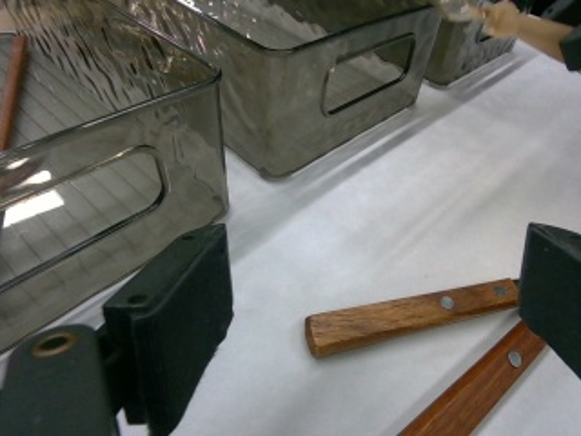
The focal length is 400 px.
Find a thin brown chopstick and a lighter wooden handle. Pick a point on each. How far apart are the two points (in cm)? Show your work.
Thin brown chopstick: at (4, 128), depth: about 21.6 cm
Lighter wooden handle: at (340, 331), depth: about 15.8 cm
Offset in the image plane: about 21.0 cm
Depth offset = 21.6 - 15.8 = 5.8 cm
Distance = sqrt(offset in the image plane^2 + depth offset^2) = sqrt(21.0^2 + 5.8^2) = 21.8 cm
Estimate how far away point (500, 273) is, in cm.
20.2
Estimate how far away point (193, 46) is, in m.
0.206
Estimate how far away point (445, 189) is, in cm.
24.1
